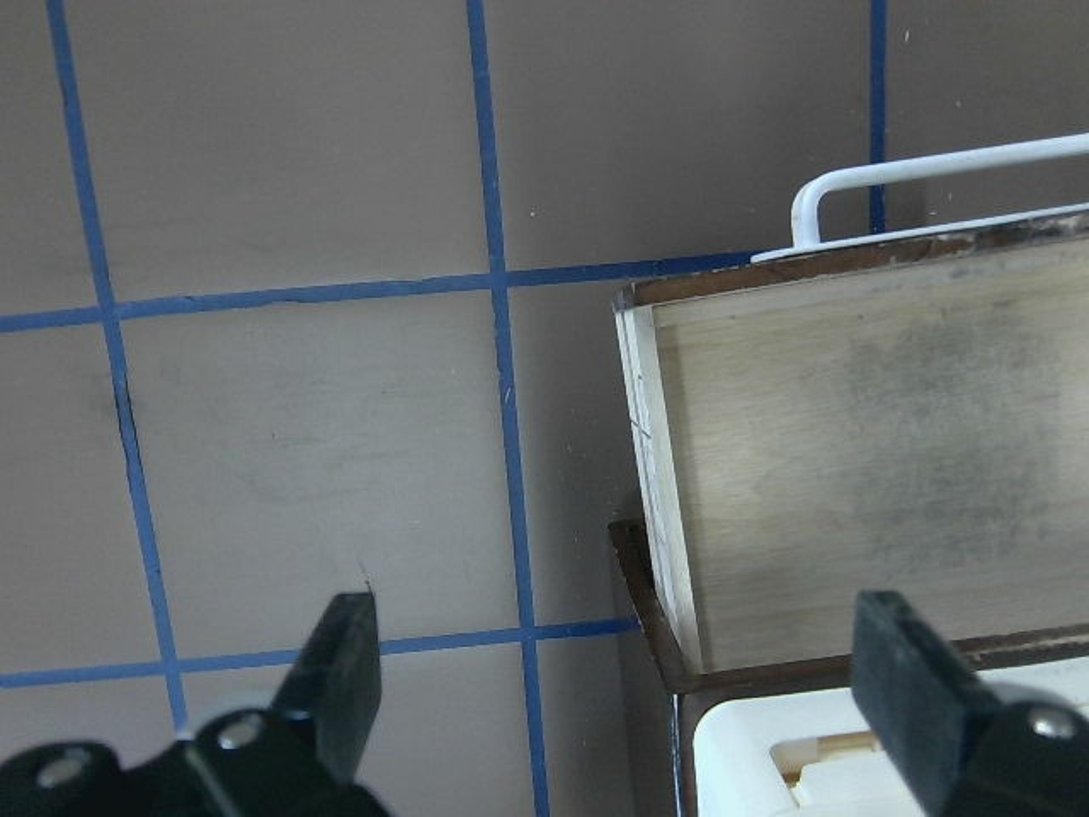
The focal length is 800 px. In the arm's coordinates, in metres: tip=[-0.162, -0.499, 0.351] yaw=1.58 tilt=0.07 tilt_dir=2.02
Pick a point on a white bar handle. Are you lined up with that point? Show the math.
White bar handle: pixel (1064, 145)
Spot straight below the gripper: (551, 372)
Error right in the image ≈ 0.222 m
Error up in the image ≈ 0.114 m
Image right, in the arm's axes = (cos(yaw), sin(yaw)) = (cos(1.58), sin(1.58)) = (-0.009, 1.000)
Image up, in the arm's axes = (-sin(yaw), cos(yaw)) = (-1.000, -0.009)
Move = error right × image right + error up × image up = 0.222 × (-0.009, 1.000) + 0.114 × (-1.000, -0.009) = (-0.116, 0.221) m
Target = tip + move = (-0.162, -0.499) + (-0.116, 0.221) = (-0.278, -0.278) m
Length of the move = √((-0.116)² + 0.221²) = 0.250 m
Lined up (within 0.02 m)? 0.250 ≥ 0.02, so no
